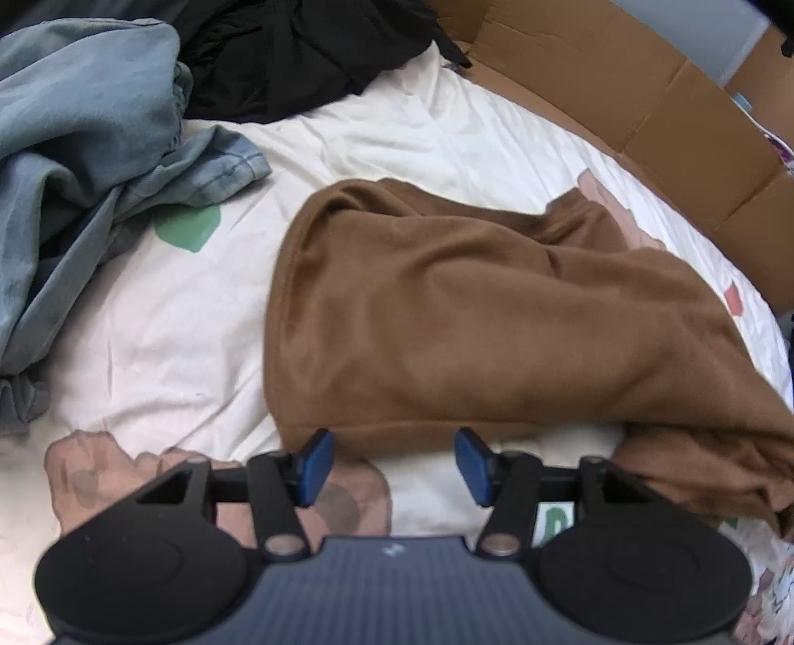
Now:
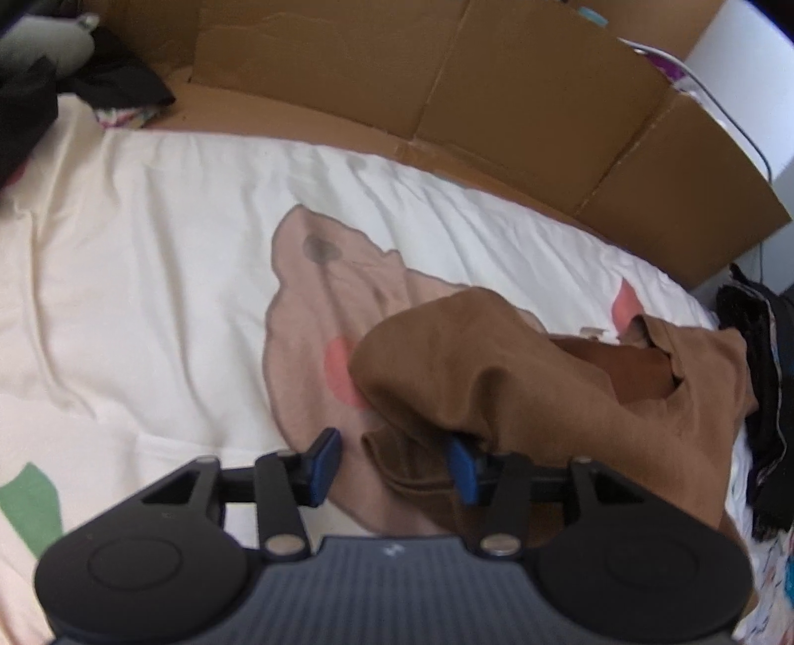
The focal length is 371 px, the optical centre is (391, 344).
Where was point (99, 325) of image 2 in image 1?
[496, 176]
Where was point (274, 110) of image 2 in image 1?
[539, 101]
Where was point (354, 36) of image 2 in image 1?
[601, 73]
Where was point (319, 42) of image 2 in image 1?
[577, 68]
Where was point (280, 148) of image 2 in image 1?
[562, 130]
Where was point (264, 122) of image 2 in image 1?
[536, 107]
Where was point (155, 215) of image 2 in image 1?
[509, 137]
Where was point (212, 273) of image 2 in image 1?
[551, 180]
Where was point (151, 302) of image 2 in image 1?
[524, 179]
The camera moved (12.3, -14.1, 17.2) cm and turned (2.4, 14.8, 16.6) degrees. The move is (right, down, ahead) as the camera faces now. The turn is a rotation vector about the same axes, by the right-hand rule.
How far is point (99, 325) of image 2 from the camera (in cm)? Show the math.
Same point in image 1: (496, 176)
Lens distortion: too large to triangulate
Depth ≈ 15.0 cm
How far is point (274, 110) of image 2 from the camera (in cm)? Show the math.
Same point in image 1: (539, 101)
Lens distortion: too large to triangulate
Depth ≈ 33.6 cm
